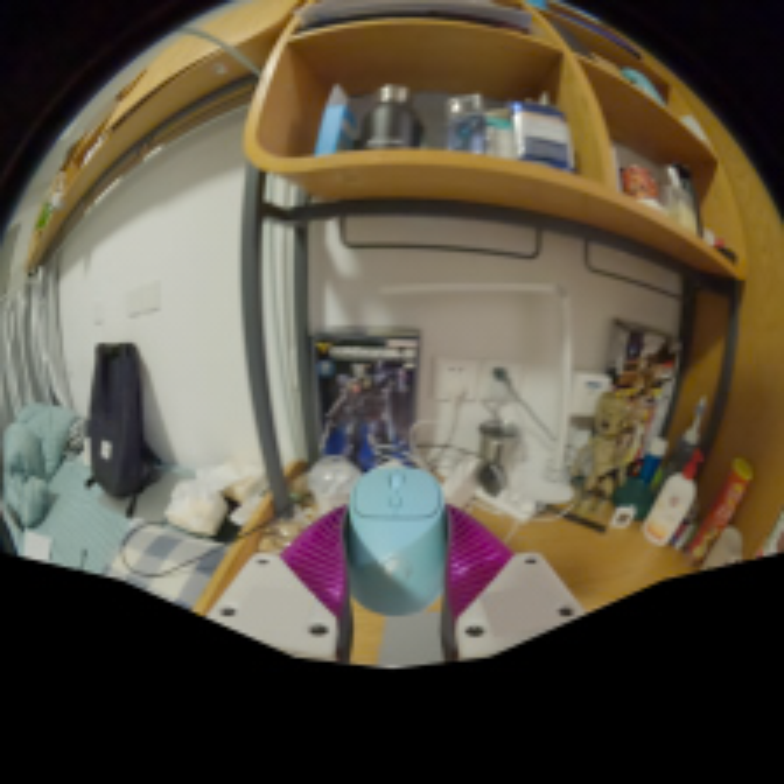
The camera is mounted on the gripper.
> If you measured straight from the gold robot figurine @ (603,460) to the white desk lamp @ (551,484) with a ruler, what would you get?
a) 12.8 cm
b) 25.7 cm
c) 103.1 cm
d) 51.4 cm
a) 12.8 cm
